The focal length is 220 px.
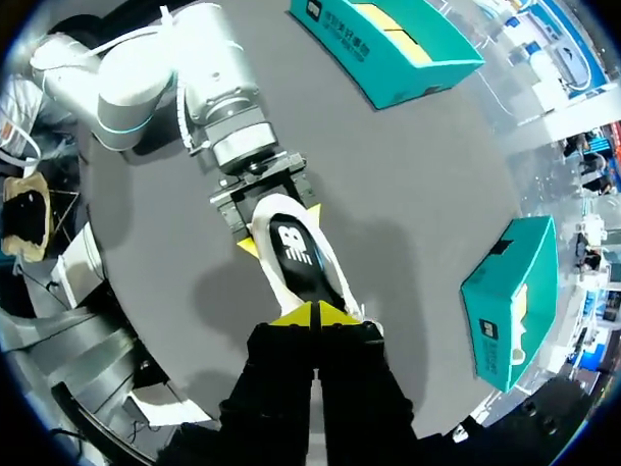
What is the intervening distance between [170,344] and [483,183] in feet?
2.449

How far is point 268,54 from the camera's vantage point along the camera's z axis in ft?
1.051

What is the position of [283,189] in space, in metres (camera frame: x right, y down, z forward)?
(-0.041, -0.067, 0.324)

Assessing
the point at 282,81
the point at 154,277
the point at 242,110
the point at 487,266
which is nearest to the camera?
the point at 242,110

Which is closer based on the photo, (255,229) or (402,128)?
(255,229)

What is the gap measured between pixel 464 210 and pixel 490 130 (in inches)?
11.98

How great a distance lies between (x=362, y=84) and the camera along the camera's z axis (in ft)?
1.095

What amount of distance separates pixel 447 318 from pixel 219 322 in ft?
1.451

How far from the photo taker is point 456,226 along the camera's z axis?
0.371 metres

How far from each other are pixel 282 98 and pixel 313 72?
0.089 metres

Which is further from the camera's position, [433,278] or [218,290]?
[433,278]

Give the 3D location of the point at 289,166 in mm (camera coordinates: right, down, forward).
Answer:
(-26, -80, 254)

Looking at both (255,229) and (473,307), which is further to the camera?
(473,307)

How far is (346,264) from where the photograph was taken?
1.111 feet

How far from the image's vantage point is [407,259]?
35.4 centimetres

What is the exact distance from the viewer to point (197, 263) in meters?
0.305

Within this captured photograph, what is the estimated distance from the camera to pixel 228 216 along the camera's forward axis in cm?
25.8

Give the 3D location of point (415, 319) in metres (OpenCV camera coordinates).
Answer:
(0.200, 0.168, 0.357)

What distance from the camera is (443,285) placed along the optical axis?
36.5cm

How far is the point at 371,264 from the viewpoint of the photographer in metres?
0.344

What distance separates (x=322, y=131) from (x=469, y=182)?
0.343 metres

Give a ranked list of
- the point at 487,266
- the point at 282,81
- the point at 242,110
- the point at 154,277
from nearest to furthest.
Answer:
the point at 242,110
the point at 154,277
the point at 282,81
the point at 487,266

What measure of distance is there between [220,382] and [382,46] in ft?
2.085
